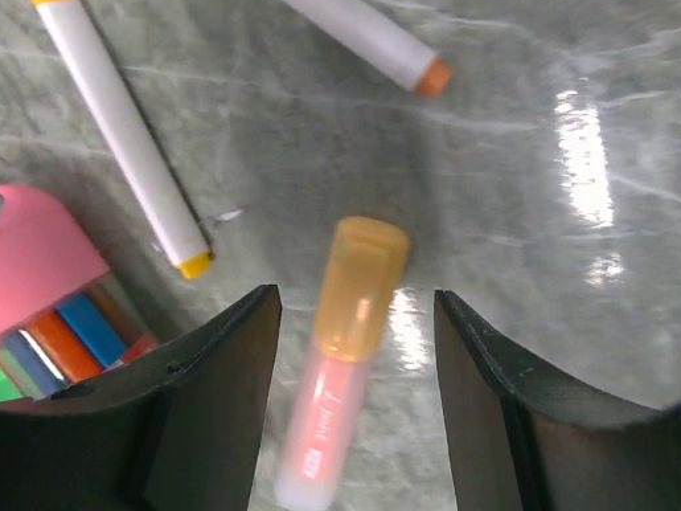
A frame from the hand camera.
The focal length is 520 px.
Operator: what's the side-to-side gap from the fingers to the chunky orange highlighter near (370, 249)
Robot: 4 mm to the right
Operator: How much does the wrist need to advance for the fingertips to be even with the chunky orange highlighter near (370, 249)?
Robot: About 18 mm
